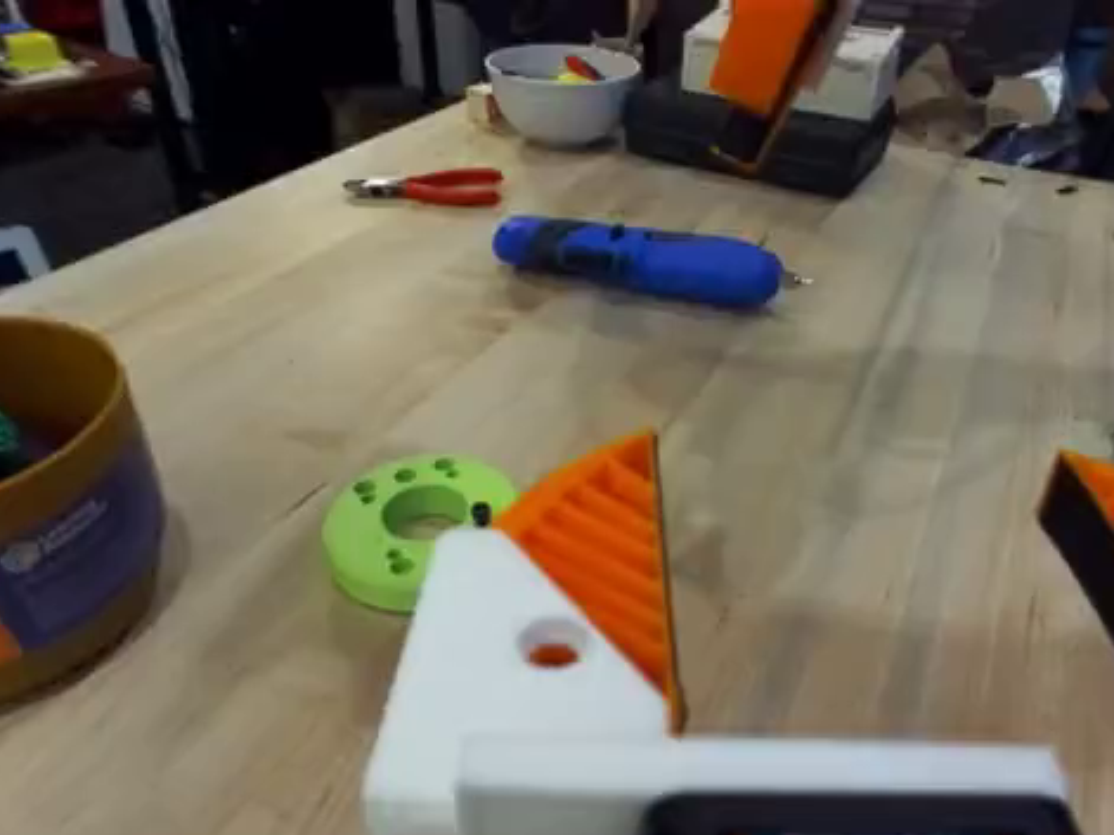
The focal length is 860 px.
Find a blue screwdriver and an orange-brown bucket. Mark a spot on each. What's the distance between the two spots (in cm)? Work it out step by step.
Blue screwdriver: at (713, 270), depth ≈ 58.0 cm
Orange-brown bucket: at (34, 554), depth ≈ 29.2 cm
Gap across the image ≈ 29.2 cm
Depth gap = 58.0 - 29.2 = 28.8 cm
Straight-line distance = √(gap across the image² + depth gap²) = √(29.2² + 28.8²) = 41.0 cm
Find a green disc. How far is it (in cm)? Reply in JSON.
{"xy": [412, 497], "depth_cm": 40.4}
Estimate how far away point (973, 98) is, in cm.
154.8
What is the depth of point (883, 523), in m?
0.432
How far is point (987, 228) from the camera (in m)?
0.753
